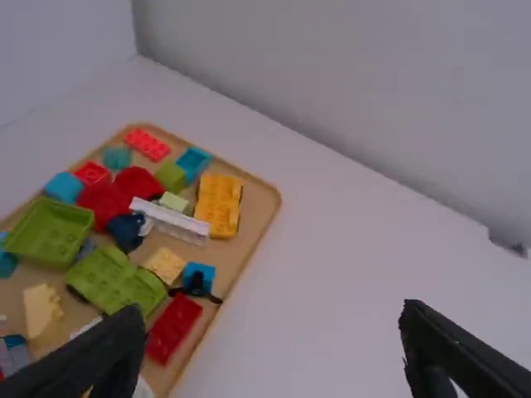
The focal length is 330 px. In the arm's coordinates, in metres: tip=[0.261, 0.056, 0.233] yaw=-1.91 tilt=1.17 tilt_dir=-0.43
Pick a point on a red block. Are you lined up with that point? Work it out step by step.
Red block: pixel (172, 327)
Going straight down, the gripper lands: below the picture
Offset right in the picture ≈ -0.048 m
Offset up in the picture ≈ 0.077 m
Picture right, in the arm's axes = (cos(yaw), sin(yaw)) = (cos(-1.91), sin(-1.91)) = (-0.333, -0.943)
Picture up, in the arm's axes = (-sin(yaw), cos(yaw)) = (0.943, -0.333)
Move = offset right × picture right + offset up × picture up = -0.048 × (-0.333, -0.943) + 0.077 × (0.943, -0.333) = (0.089, 0.020) m
Target = tip + move = (0.261, 0.056) + (0.089, 0.020) = (0.350, 0.076) m
Distance to move = √(0.089² + 0.020²) = 0.091 m
Lined up (within 0.02 m)? 0.091 ≥ 0.02, so no
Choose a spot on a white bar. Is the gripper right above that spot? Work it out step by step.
White bar: pixel (169, 220)
Going straight down, the gripper lands: below the picture
Offset right in the picture ≈ -0.074 m
Offset up in the picture ≈ 0.192 m
Picture right, in the arm's axes = (cos(yaw), sin(yaw)) = (cos(-1.91), sin(-1.91)) = (-0.333, -0.943)
Picture up, in the arm's axes = (-sin(yaw), cos(yaw)) = (0.943, -0.333)
Move = offset right × picture right + offset up × picture up = -0.074 × (-0.333, -0.943) + 0.192 × (0.943, -0.333) = (0.206, 0.006) m
Target = tip + move = (0.261, 0.056) + (0.206, 0.006) = (0.467, 0.062) m
Distance to move = √(0.206² + 0.006²) = 0.206 m
Lined up (within 0.02 m)? 0.206 ≥ 0.02, so no
